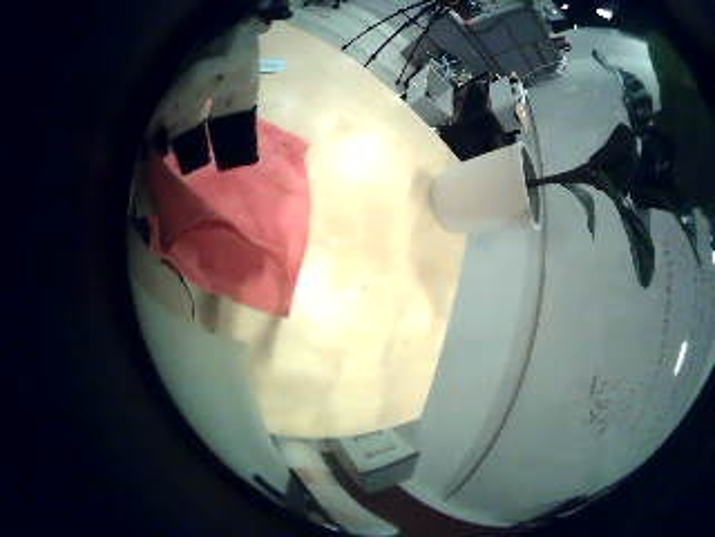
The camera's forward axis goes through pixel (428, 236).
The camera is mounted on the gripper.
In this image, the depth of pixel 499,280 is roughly 79 centimetres.
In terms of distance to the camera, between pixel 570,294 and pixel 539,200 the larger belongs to pixel 570,294.
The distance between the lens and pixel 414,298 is 34 centimetres.
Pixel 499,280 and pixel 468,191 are 64 centimetres apart.
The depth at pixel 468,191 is 32 centimetres.
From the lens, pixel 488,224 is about 33 centimetres away.
